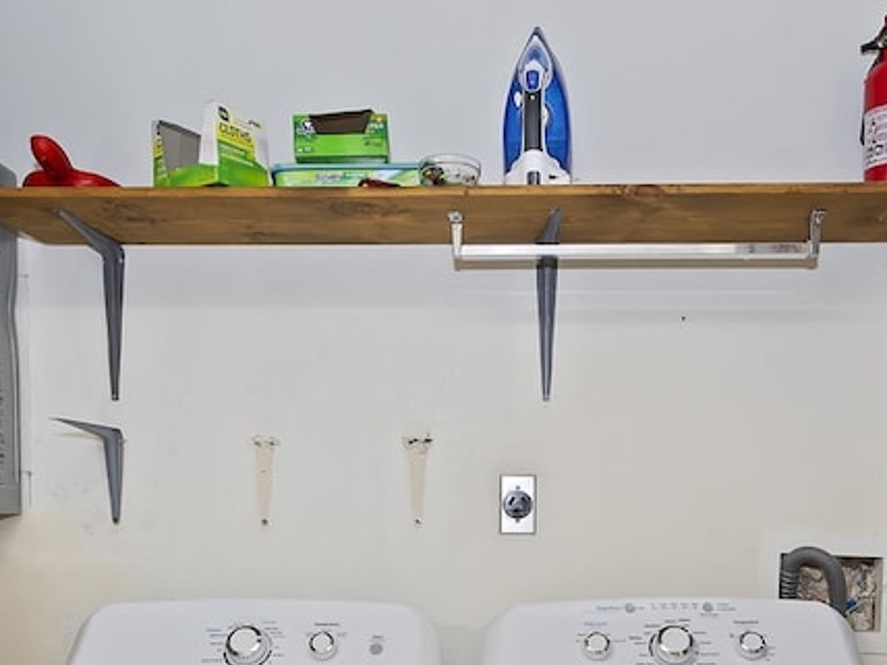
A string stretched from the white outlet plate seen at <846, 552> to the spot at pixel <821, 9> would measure 1.12 m.
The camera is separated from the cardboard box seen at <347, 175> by 3.18 m.
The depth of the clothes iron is 3.23 m.
